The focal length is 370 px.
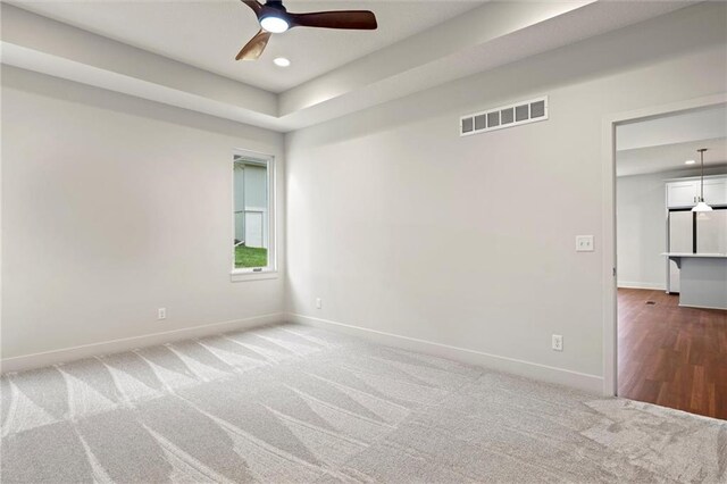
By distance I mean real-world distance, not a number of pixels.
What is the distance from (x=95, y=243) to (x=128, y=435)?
2.34 m

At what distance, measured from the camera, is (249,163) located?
5371 mm

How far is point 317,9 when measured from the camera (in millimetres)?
3021

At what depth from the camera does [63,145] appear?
364 cm

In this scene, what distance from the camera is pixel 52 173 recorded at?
3584 millimetres

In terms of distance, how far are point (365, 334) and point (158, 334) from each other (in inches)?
93.7

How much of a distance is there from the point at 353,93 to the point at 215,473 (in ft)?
11.6

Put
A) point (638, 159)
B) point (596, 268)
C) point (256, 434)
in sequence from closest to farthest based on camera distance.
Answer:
point (256, 434) < point (596, 268) < point (638, 159)

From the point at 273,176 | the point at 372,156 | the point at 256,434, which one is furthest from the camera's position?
the point at 273,176

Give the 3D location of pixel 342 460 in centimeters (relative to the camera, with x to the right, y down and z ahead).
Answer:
(-12, 121, 206)

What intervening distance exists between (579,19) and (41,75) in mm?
4659

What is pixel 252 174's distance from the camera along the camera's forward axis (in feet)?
17.8

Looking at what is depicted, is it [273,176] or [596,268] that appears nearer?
[596,268]

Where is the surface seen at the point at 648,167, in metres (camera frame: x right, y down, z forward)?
(6.15, -1.61, 8.09)

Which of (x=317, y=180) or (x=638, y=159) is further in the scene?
(x=638, y=159)

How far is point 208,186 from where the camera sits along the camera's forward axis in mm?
4758

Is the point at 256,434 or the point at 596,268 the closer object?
the point at 256,434

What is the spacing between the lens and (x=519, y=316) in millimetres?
3336

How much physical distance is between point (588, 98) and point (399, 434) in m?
2.88

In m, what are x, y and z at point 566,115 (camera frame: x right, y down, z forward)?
(1.67, -1.04, 3.07)

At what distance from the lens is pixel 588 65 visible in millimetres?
2965

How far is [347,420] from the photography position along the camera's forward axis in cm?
250

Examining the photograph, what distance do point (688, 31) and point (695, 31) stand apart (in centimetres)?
4
